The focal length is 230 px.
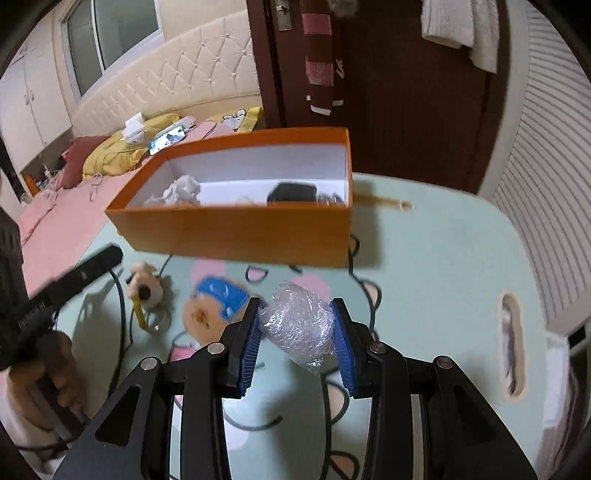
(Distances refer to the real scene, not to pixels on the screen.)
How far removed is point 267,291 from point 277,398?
0.08 metres

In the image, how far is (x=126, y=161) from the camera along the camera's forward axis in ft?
2.05

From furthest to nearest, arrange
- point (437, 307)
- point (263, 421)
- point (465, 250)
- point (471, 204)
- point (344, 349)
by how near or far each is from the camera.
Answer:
point (471, 204) > point (465, 250) > point (437, 307) > point (263, 421) > point (344, 349)

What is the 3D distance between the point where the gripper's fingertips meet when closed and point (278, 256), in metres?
0.06

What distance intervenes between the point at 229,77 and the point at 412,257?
0.82m

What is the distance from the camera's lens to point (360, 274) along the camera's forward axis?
0.17 m

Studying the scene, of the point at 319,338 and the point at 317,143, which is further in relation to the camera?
the point at 317,143

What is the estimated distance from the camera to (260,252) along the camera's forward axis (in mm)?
179

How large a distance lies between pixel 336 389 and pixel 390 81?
72.3 cm

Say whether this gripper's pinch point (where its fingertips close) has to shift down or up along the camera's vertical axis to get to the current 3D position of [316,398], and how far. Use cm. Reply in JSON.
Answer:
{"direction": "down", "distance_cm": 5.7}

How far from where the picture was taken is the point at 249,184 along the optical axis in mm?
267

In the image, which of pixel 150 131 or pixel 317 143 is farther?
pixel 150 131

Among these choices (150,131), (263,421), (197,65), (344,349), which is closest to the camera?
(344,349)

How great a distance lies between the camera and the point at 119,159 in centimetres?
61.5

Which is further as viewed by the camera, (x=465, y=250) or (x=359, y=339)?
(x=465, y=250)

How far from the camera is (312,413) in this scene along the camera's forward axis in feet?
0.36

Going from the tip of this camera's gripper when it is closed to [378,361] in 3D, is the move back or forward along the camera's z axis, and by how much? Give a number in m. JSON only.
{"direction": "back", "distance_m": 0.061}

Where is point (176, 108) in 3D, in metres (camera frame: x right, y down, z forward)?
(-0.512, -0.607, 0.762)

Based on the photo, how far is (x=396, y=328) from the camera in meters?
0.14

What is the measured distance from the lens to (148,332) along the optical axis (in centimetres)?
15.2

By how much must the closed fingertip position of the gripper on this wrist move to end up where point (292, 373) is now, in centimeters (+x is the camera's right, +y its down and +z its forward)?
(-0.2, 4.4, 0.0)

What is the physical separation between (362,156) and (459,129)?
360mm

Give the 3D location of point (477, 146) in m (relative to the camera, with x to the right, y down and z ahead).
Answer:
(0.589, -0.324, 0.496)

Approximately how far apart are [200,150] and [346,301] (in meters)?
0.24

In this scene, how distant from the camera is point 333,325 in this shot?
4.30 inches

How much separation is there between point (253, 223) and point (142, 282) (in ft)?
0.35

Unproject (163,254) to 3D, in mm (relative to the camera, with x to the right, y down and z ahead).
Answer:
(-137, 8, 211)
